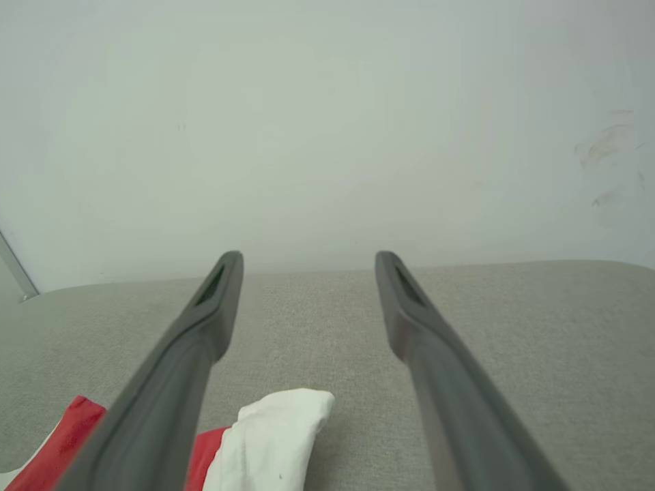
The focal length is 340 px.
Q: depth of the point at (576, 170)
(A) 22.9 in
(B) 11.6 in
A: A
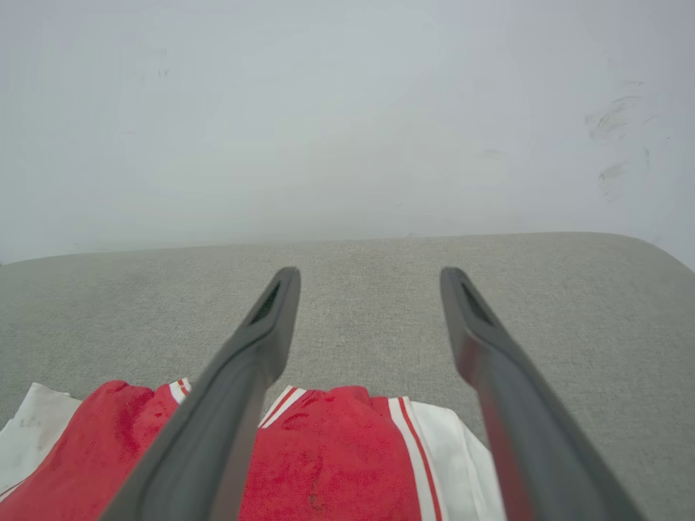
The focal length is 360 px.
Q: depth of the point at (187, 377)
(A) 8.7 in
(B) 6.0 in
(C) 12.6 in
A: C
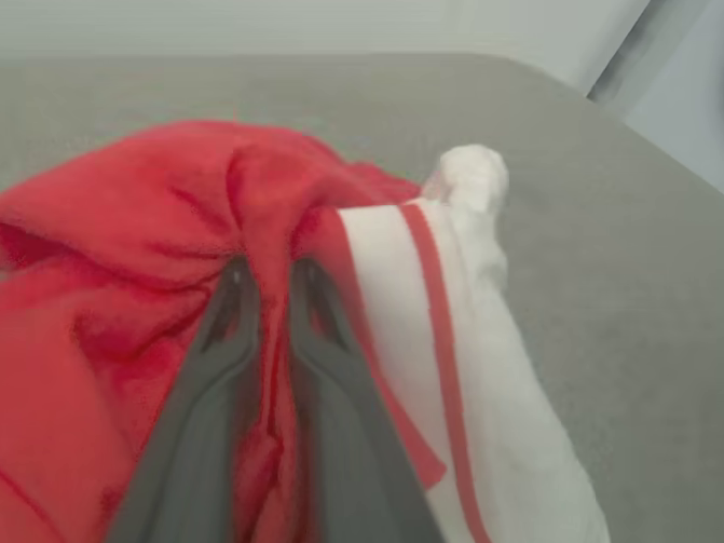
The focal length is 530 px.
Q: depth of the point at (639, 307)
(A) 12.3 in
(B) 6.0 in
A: A
